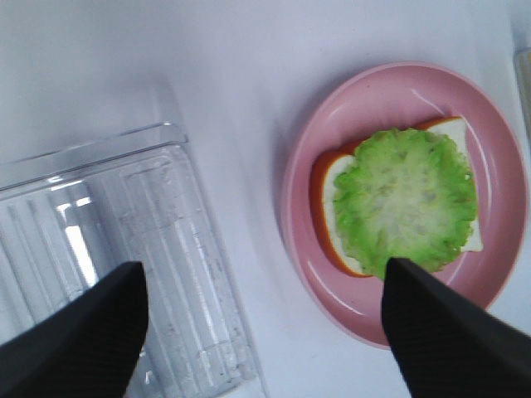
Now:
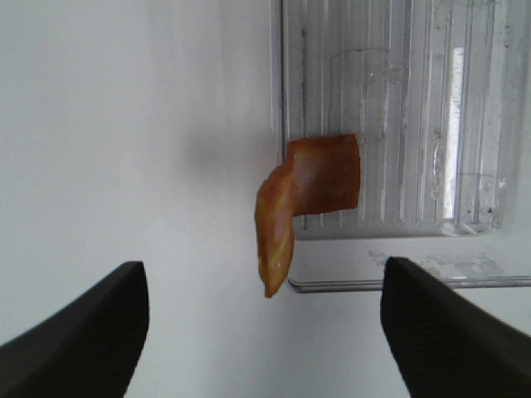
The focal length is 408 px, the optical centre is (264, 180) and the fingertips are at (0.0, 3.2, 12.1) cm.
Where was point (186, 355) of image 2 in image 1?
out of view
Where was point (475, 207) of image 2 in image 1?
[225, 369]
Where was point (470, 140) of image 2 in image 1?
[200, 323]
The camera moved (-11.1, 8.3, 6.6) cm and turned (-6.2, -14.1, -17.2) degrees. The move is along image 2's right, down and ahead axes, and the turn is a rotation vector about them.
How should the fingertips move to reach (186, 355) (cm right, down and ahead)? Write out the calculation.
In image 1: out of view, so can't triangulate
Estimated depth: about 25.1 cm
Right of the camera: about -4.7 cm
Down from the camera: about 10.6 cm
From the fingertips = (right, down, depth) - fingertips = (-4.7, 10.6, 25.1) - (0.0, 3.2, 12.1) = (-4.7, 7.4, 13.0) cm
Between the fingers? no
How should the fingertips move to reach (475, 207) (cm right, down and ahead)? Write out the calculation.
In image 1: (225, 369)
Lens distortion: small
Without the rotation = (225, 369) rotated by (6.2, 14.1, 17.2) degrees = (279, 313)
Disparity in x = 279 - 475 = -196 px
Pixels from centre = 279 - 264 = 15 px
Depth = (focal length * move right - pixels from centre * move ahead) / disparity = (408 * (-11.1) - 15 * 6.6) / (-196) = (-4528.8 - 99) / (-196) = -4627.8 / (-196) = 23.6 cm
Right of the camera = (x - centre x) * depth / focal length = (475 - 264) * 23.6 / 408 = 12.2 cm
Down from the camera = (y - centre y) * depth / focal length = (207 - 180) * 23.6 / 408 = 1.6 cm
From the fingertips = (right, down, depth) - fingertips = (12.2, 1.6, 23.6) - (0.0, 3.2, 12.1) = (12.2, -1.6, 11.5) cm
Between the fingers? no
